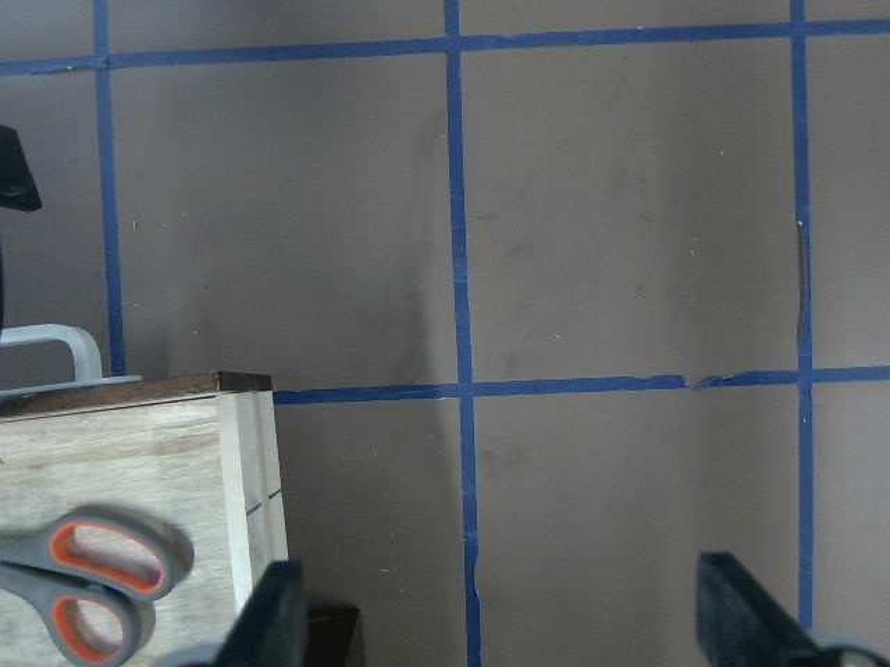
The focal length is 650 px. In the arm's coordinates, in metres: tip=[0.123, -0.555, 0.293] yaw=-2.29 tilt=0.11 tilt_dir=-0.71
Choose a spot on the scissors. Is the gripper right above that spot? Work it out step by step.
Scissors: at (63, 569)
Spot straight below the gripper: (469, 420)
Offset right in the picture ~ -0.216 m
Offset up in the picture ~ -0.059 m
Picture right, in the arm's axes = (cos(yaw), sin(yaw)) = (cos(-2.29), sin(-2.29)) = (-0.659, -0.752)
Picture up, in the arm's axes = (-sin(yaw), cos(yaw)) = (0.752, -0.659)
Move = offset right * picture right + offset up * picture up = -0.216 * (-0.659, -0.752) + (-0.059) * (0.752, -0.659) = (0.098, 0.201) m
Target = tip + move = (0.123, -0.555) + (0.098, 0.201) = (0.221, -0.354) m
Length of the move = sqrt(0.098**2 + 0.201**2) = 0.224 m
Lined up (within 0.02 m)? 0.224 >= 0.02, so no
